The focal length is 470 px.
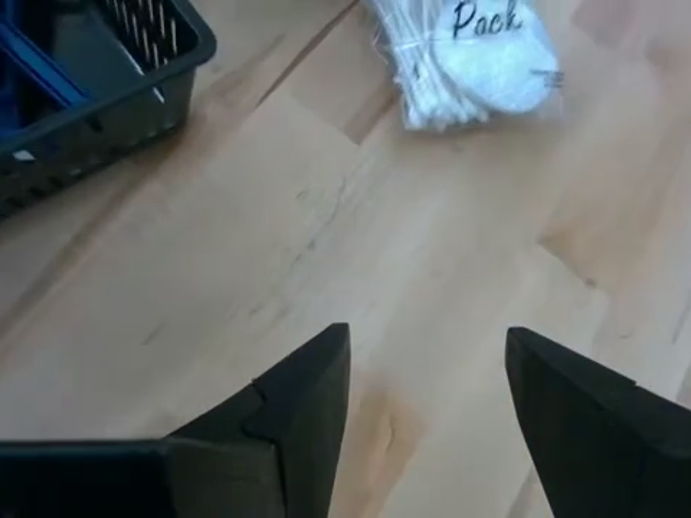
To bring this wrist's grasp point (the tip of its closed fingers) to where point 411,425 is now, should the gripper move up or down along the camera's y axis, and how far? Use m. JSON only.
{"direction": "down", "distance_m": 0.042}

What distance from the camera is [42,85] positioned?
0.551 ft

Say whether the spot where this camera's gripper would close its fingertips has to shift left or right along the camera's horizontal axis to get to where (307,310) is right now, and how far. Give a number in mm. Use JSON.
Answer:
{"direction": "left", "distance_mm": 34}

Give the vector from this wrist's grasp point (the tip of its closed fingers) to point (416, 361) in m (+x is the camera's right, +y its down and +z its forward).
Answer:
(0.008, 0.020, 0.071)

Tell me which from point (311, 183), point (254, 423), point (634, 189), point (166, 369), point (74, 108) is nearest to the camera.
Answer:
point (254, 423)

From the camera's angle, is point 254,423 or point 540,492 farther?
point 540,492

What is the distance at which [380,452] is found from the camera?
6.65 inches

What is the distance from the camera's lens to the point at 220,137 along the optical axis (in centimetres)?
19.2

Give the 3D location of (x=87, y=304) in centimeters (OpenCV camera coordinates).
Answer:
(-8.9, 1.6, 16.9)

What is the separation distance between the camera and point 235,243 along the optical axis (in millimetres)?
182

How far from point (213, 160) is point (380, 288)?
83 mm

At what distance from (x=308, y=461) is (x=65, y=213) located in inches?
5.80

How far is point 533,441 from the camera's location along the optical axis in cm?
8.8

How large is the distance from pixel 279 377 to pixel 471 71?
0.535ft

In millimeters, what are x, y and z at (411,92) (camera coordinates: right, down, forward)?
(27, -68, 190)

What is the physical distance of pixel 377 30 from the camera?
8.45 inches

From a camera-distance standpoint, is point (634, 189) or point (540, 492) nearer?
point (540, 492)

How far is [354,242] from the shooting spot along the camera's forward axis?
0.619ft

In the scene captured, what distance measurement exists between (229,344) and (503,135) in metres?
0.15

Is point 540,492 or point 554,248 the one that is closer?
point 540,492

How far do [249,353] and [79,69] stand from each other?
0.13 meters

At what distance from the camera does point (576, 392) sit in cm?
7.1

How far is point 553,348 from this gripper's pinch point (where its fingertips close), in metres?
0.03

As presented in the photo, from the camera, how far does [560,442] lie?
0.251ft

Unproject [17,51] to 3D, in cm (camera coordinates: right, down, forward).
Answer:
(-11.0, -7.0, 16.7)

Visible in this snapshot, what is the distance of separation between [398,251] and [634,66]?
173 mm

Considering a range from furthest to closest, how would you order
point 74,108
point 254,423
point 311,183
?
point 311,183, point 74,108, point 254,423
